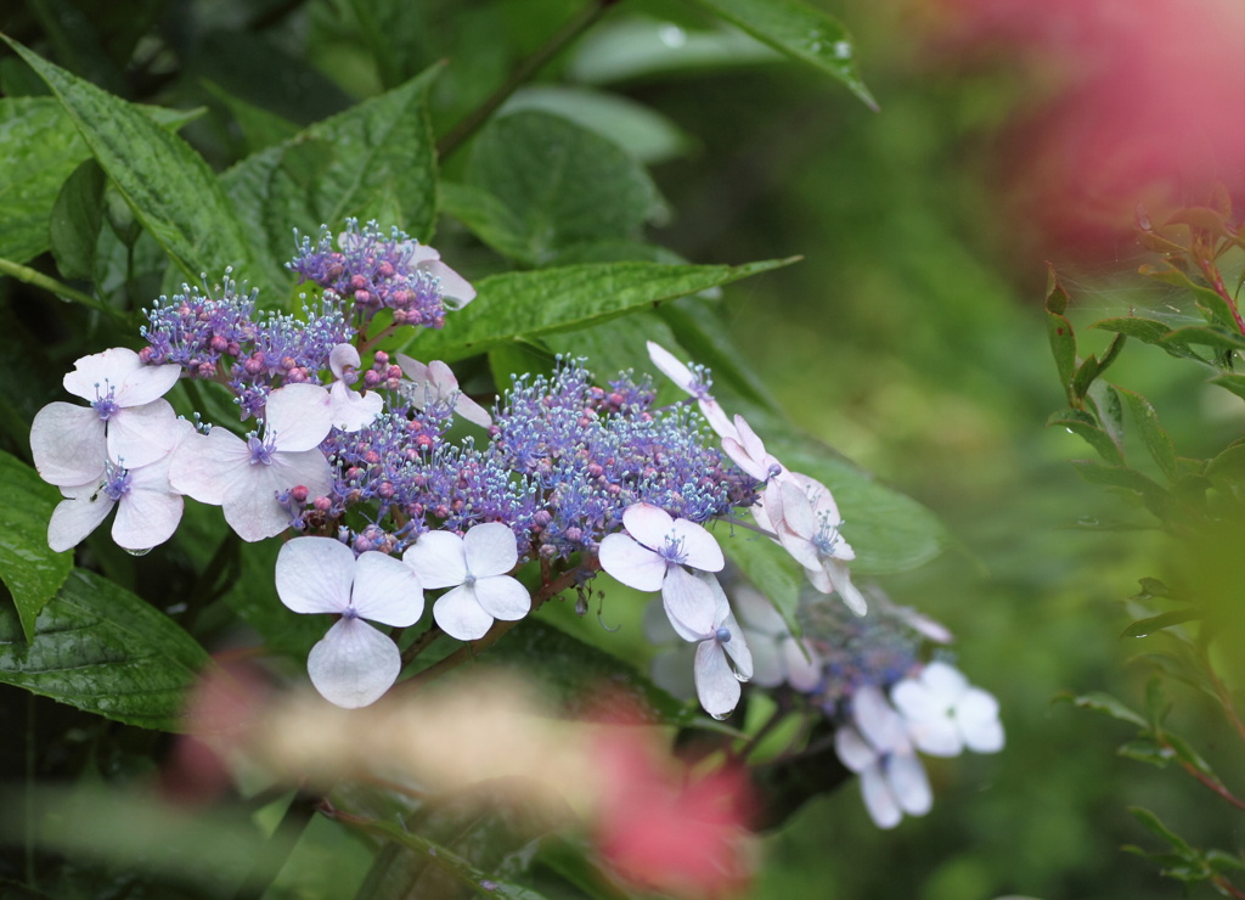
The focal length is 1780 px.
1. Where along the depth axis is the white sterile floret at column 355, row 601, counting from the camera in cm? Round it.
Roughly 29 cm.
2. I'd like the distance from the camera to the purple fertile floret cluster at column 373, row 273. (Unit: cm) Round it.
Roughly 34 cm.
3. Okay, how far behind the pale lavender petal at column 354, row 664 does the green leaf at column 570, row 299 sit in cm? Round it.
Roughly 6 cm.
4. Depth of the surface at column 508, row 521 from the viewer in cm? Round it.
Roughly 31 cm.
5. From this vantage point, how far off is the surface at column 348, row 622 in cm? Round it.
Roughly 29 cm.
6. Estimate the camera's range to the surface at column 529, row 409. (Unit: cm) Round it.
Roughly 33 cm.
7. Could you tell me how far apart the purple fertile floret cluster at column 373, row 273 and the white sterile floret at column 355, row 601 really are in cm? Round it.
Roughly 7 cm.
